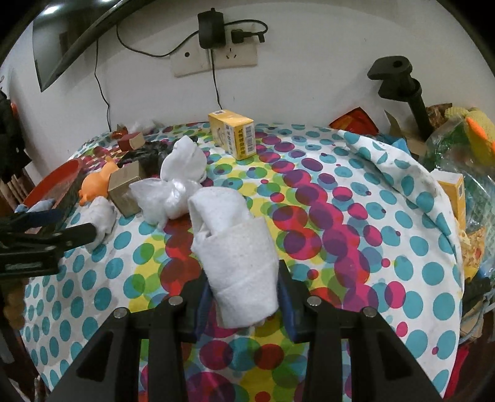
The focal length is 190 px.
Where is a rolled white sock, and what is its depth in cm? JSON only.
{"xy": [235, 247], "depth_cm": 9.3}
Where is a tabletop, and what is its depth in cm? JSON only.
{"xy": [356, 216], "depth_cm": 16.1}
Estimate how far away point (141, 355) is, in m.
0.095
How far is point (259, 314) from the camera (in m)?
0.085
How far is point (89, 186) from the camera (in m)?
0.195
